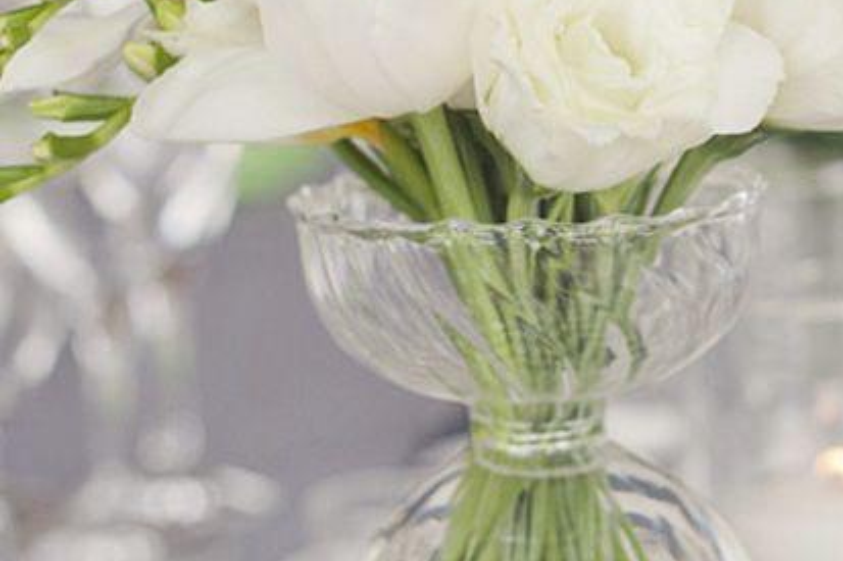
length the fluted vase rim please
about 0.09 meters
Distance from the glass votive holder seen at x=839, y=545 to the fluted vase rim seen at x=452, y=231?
about 0.25 meters
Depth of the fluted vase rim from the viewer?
about 0.83 meters
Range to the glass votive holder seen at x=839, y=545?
about 1.06 meters
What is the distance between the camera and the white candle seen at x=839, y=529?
about 1.06 meters
